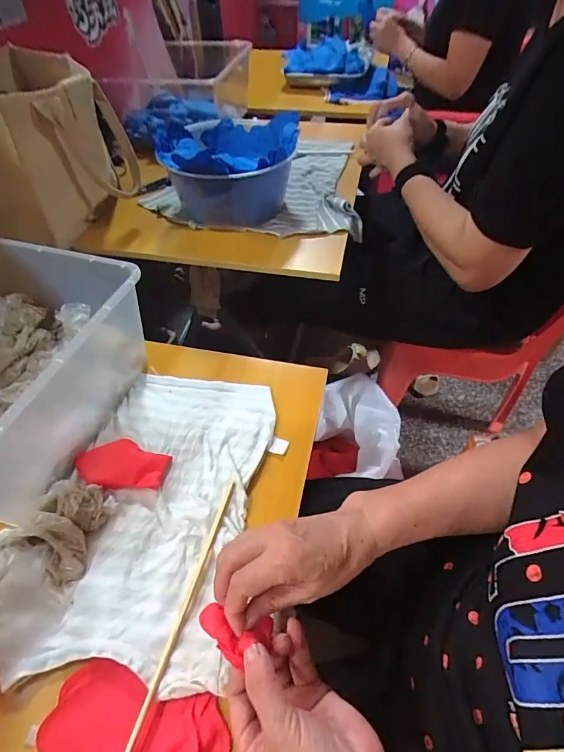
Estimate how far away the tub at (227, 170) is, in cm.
67.4
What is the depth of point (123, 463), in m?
0.433
